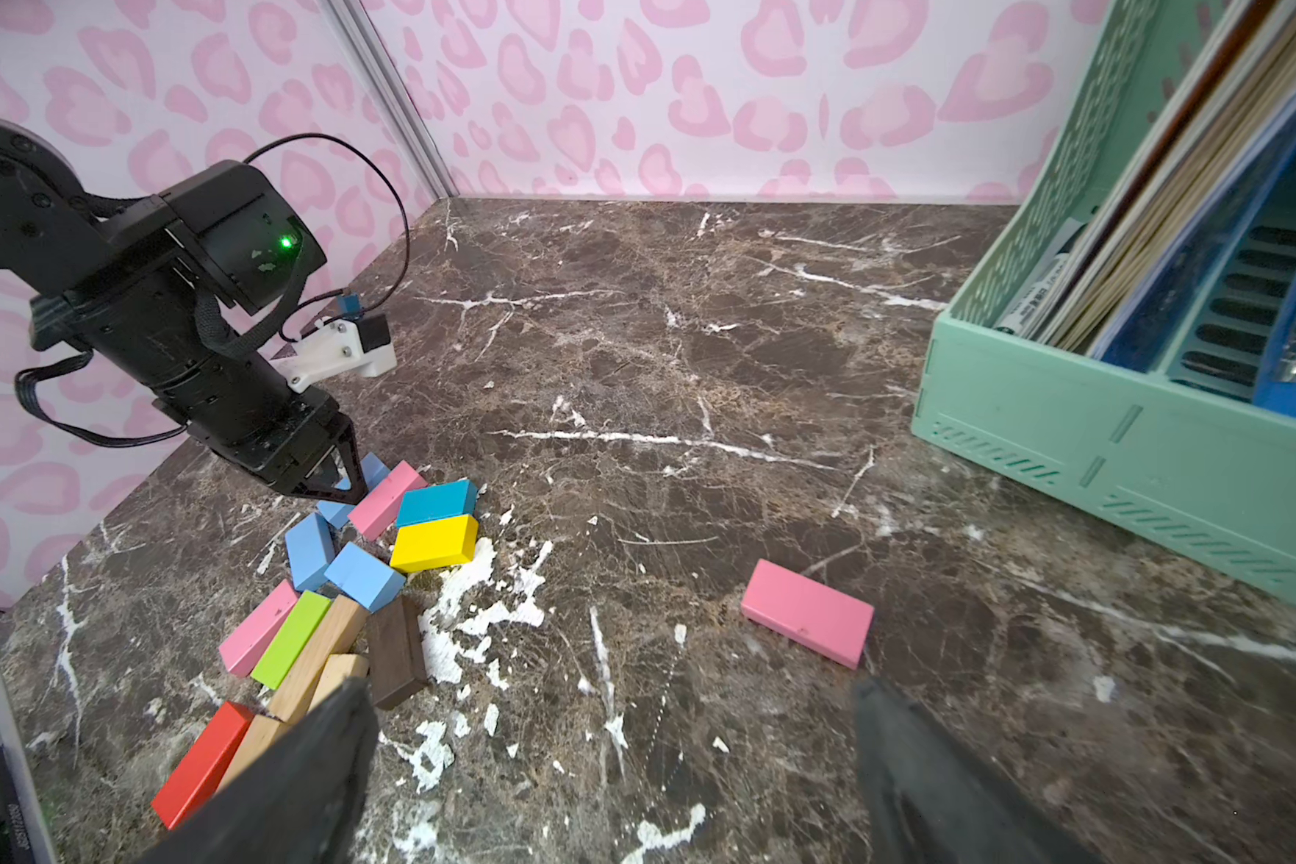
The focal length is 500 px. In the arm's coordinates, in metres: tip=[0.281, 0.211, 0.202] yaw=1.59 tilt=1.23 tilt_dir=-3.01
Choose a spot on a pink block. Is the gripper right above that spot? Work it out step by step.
Pink block: at (795, 604)
Spot straight below the gripper: (733, 830)
Error right in the image: about 0.048 m
Error up in the image: about 0.086 m
Image right, in the arm's axes = (cos(yaw), sin(yaw)) = (cos(1.59), sin(1.59)) = (-0.019, 1.000)
Image up, in the arm's axes = (-sin(yaw), cos(yaw)) = (-1.000, -0.019)
Move = error right * image right + error up * image up = 0.048 * (-0.019, 1.000) + 0.086 * (-1.000, -0.019) = (-0.087, 0.046) m
New position = tip + move = (0.281, 0.211) + (-0.087, 0.046) = (0.194, 0.257) m
Distance to move = sqrt((-0.087)^2 + 0.046^2) = 0.098 m
Lined up (within 0.02 m)? 0.098 >= 0.02, so no
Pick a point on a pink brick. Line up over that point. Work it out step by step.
Pink brick: at (373, 516)
Spot straight below the gripper: (733, 830)
Error right in the image: about -0.255 m
Error up in the image: about 0.192 m
Image right, in the arm's axes = (cos(yaw), sin(yaw)) = (cos(1.59), sin(1.59)) = (-0.019, 1.000)
Image up, in the arm's axes = (-sin(yaw), cos(yaw)) = (-1.000, -0.019)
Move = error right * image right + error up * image up = -0.255 * (-0.019, 1.000) + 0.192 * (-1.000, -0.019) = (-0.187, -0.259) m
New position = tip + move = (0.281, 0.211) + (-0.187, -0.259) = (0.094, -0.048) m
Distance to move = sqrt((-0.187)^2 + (-0.259)^2) = 0.319 m
Lined up before moving (within 0.02 m)? 0.319 >= 0.02, so no
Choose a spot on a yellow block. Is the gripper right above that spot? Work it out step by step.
Yellow block: at (437, 543)
Spot straight below the gripper: (733, 830)
Error right in the image: about -0.187 m
Error up in the image: about 0.158 m
Image right, in the arm's axes = (cos(yaw), sin(yaw)) = (cos(1.59), sin(1.59)) = (-0.019, 1.000)
Image up, in the arm's axes = (-sin(yaw), cos(yaw)) = (-1.000, -0.019)
Move = error right * image right + error up * image up = -0.187 * (-0.019, 1.000) + 0.158 * (-1.000, -0.019) = (-0.154, -0.190) m
New position = tip + move = (0.281, 0.211) + (-0.154, -0.190) = (0.127, 0.021) m
Distance to move = sqrt((-0.154)^2 + (-0.190)^2) = 0.245 m
Lined up (within 0.02 m)? 0.245 >= 0.02, so no
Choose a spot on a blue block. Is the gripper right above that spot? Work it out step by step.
Blue block: at (447, 501)
Spot straight below the gripper: (733, 830)
Error right in the image: about -0.186 m
Error up in the image: about 0.192 m
Image right, in the arm's axes = (cos(yaw), sin(yaw)) = (cos(1.59), sin(1.59)) = (-0.019, 1.000)
Image up, in the arm's axes = (-sin(yaw), cos(yaw)) = (-1.000, -0.019)
Move = error right * image right + error up * image up = -0.186 * (-0.019, 1.000) + 0.192 * (-1.000, -0.019) = (-0.188, -0.190) m
New position = tip + move = (0.281, 0.211) + (-0.188, -0.190) = (0.093, 0.021) m
Distance to move = sqrt((-0.188)^2 + (-0.190)^2) = 0.267 m
Lined up (within 0.02 m)? 0.267 >= 0.02, so no
